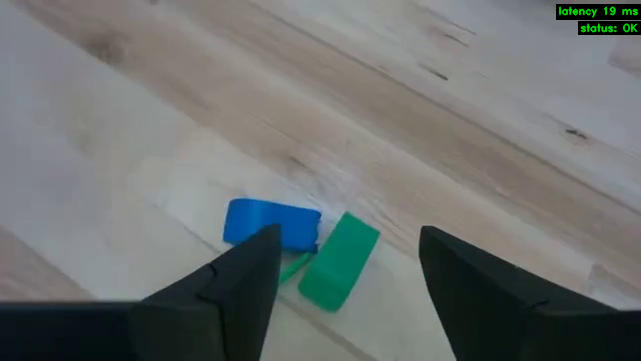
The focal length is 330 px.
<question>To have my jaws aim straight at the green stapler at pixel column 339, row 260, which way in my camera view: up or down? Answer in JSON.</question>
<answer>{"estimate": "down"}</answer>
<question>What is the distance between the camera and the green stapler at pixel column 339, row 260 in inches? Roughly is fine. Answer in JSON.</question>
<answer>{"estimate_in": 5}</answer>
